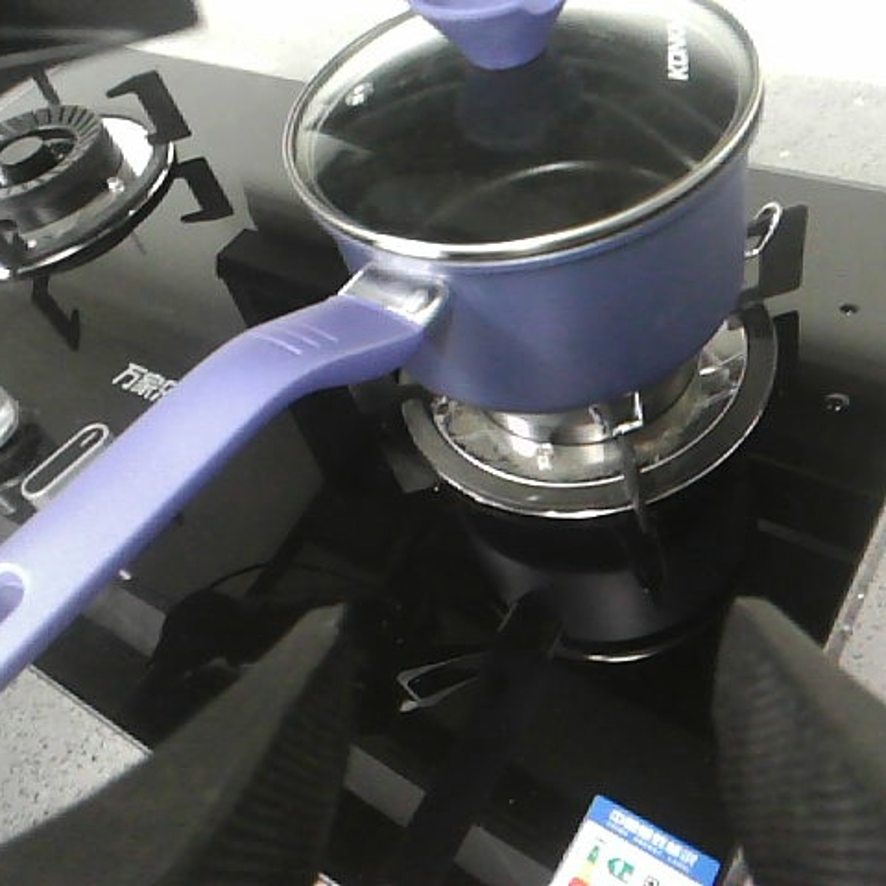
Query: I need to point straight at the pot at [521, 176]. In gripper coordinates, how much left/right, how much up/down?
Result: left: 6 millimeters / up: 43 millimeters
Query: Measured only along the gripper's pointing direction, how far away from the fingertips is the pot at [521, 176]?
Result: about 204 millimeters
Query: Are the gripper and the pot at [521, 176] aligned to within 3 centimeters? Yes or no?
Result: no
